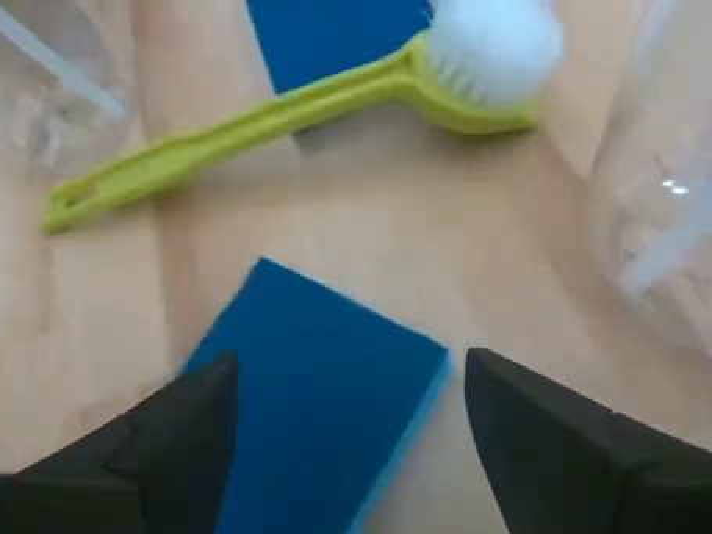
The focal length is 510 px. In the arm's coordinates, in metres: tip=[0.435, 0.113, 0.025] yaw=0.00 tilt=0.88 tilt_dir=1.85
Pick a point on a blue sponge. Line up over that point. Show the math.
Blue sponge: at (341, 373)
Where the gripper would land: (377, 394)
Gap right in the picture ≈ -0.008 m
Gap up in the picture ≈ 0.006 m
Picture right, in the arm's axes = (cos(yaw), sin(yaw)) = (cos(0.00), sin(0.00)) = (1.000, 0.000)
Picture up, in the arm's axes = (-sin(yaw), cos(yaw)) = (0.000, 1.000)
Move = gap right * picture right + gap up * picture up = -0.008 * (1.000, 0.000) + 0.006 * (0.000, 1.000) = (-0.008, 0.006) m
Goal = tip + move = (0.435, 0.113) + (-0.008, 0.006) = (0.427, 0.119) m
Distance to move = sqrt((-0.008)^2 + 0.006^2) = 0.010 m
Already lined up (within 0.02 m)? 0.010 < 0.02, so yes
